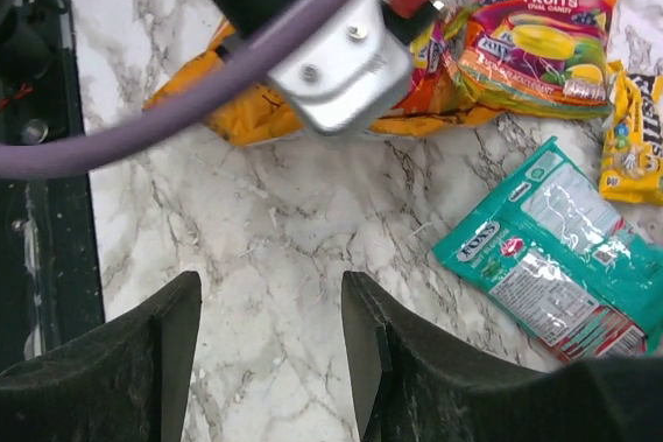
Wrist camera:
gap between jaw tips and the teal plastic mint pouch? Give it in inches. Round it.
Answer:
About 11 inches
camera to the fruit packet located at (x=540, y=21) distance pls
Give it in inches. Round it.
Answer:
About 16 inches
How far does the fruit packet located at (x=540, y=21) sit to either side of the jaws? Give it in inches. Round it.
Answer:
9 inches right
